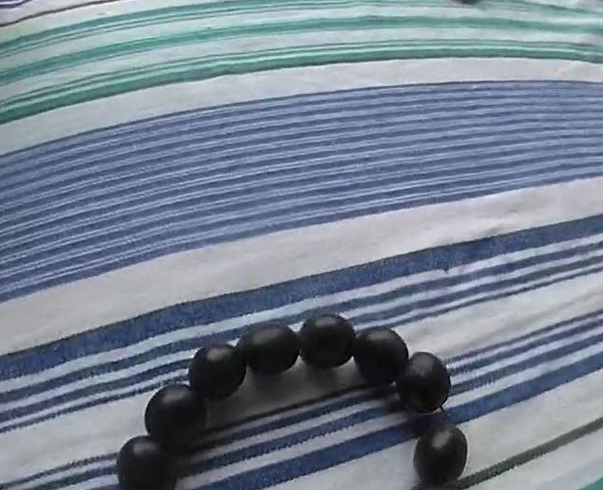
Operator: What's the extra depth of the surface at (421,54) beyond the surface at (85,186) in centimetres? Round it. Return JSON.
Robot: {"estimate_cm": 6}
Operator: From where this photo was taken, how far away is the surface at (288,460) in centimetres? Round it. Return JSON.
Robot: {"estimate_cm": 11}
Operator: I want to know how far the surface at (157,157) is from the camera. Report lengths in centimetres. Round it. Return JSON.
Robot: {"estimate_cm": 16}
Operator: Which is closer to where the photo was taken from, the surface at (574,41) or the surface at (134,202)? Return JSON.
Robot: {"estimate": "surface at (134,202)"}
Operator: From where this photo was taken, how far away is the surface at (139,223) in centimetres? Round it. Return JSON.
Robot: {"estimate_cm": 14}
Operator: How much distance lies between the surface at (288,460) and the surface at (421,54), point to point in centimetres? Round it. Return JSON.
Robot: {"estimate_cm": 16}
